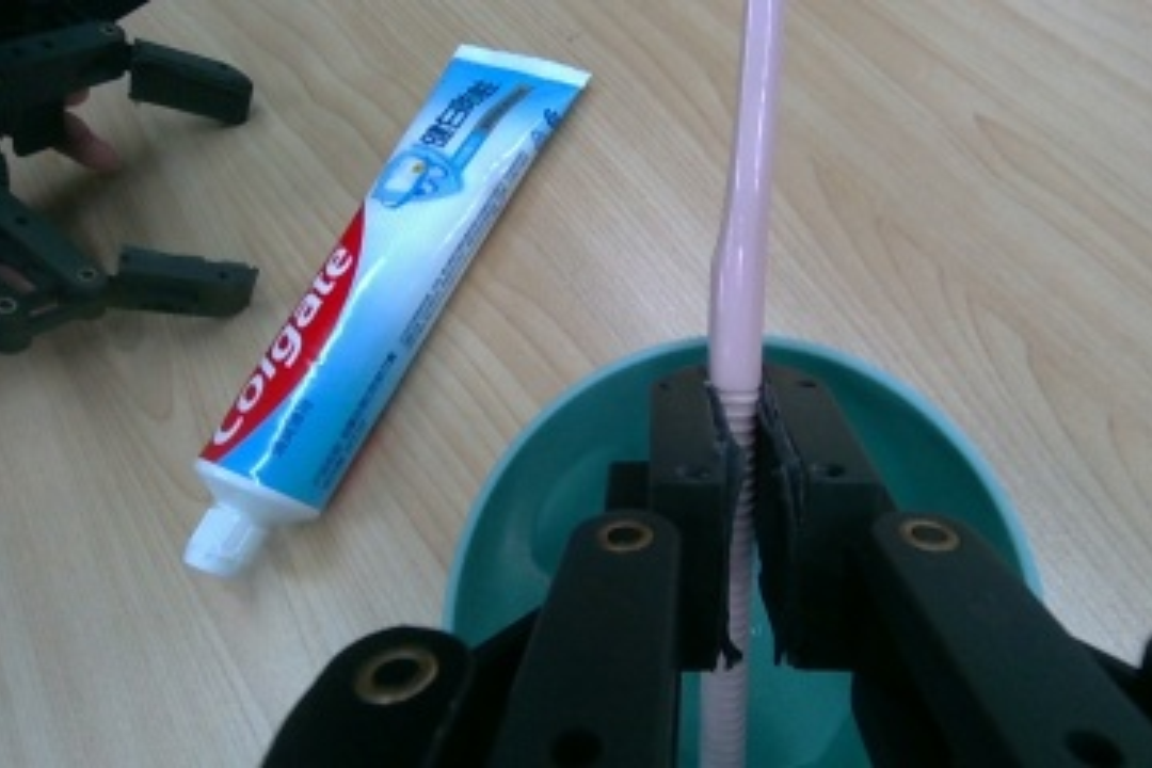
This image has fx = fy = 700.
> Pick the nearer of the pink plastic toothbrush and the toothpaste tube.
The pink plastic toothbrush.
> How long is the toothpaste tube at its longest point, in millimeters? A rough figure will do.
209mm.
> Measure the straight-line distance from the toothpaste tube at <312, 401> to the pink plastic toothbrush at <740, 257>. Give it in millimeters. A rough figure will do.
165mm.
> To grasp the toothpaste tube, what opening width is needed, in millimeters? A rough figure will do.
37mm.
